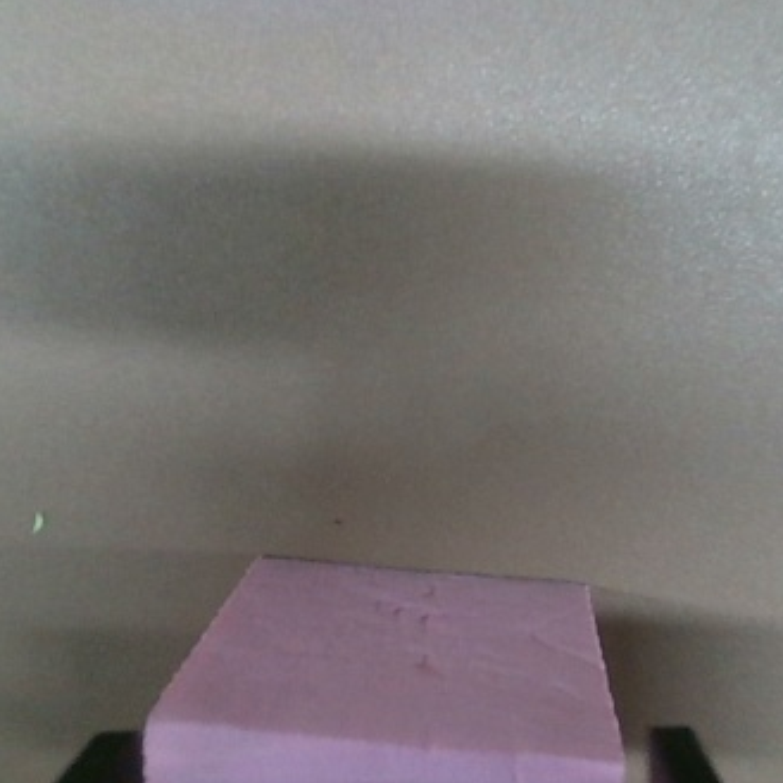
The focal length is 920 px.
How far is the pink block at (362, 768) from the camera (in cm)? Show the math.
Physical span ≈ 6.1 cm
Edges: (146, 768), (622, 768)
Span in pixels = 622 − 146 = 476 px
Depth = focal length × physical span / span in pixels = 920 × 6.1 / 476 = 11.8 cm
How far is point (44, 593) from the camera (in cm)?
17.8
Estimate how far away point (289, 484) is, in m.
0.170
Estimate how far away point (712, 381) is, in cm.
16.1
